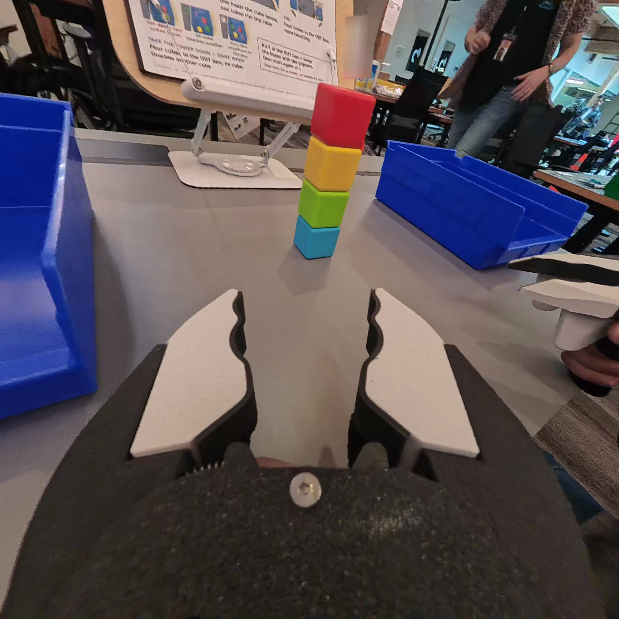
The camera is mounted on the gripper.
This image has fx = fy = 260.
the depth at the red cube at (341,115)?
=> The depth is 231 mm.
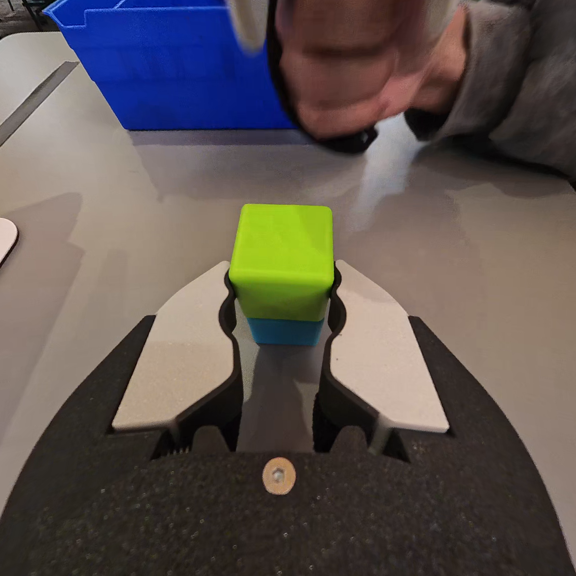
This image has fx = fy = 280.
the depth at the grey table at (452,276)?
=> The depth is 205 mm.
